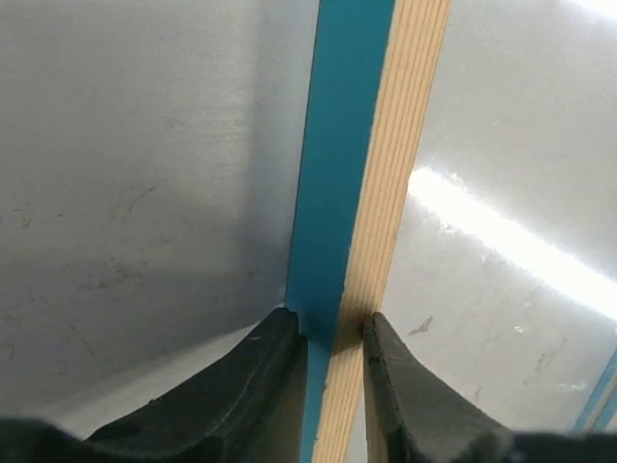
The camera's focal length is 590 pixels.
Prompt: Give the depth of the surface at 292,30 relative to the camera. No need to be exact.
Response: Roughly 5 inches from the viewpoint.

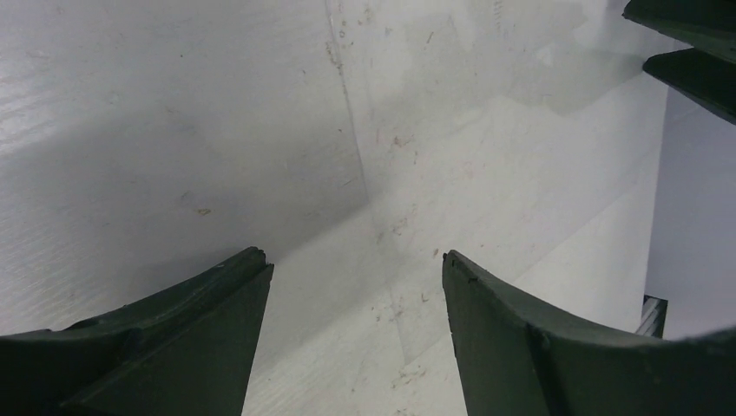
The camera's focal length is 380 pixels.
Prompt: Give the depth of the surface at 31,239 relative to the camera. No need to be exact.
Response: Roughly 4 inches from the viewpoint.

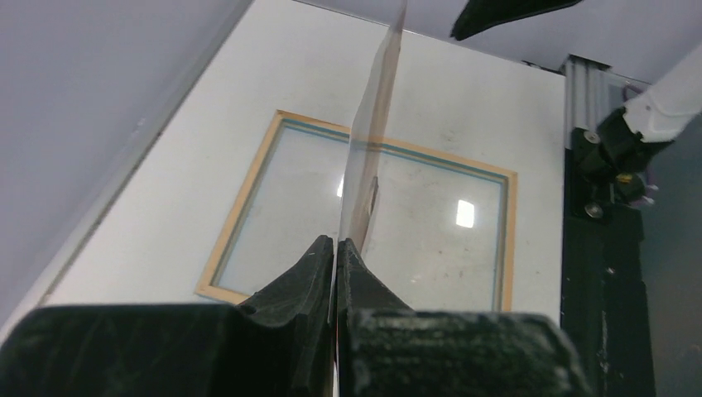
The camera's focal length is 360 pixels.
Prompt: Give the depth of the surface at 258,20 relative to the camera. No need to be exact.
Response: Roughly 30 inches from the viewpoint.

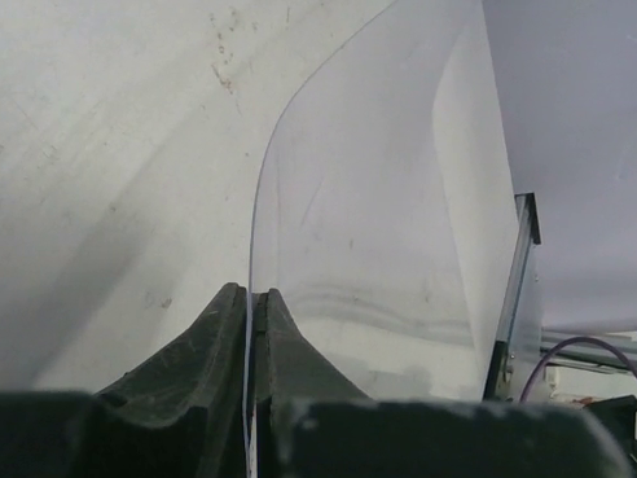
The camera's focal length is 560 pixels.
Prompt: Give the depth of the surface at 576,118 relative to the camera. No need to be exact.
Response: Roughly 24 inches from the viewpoint.

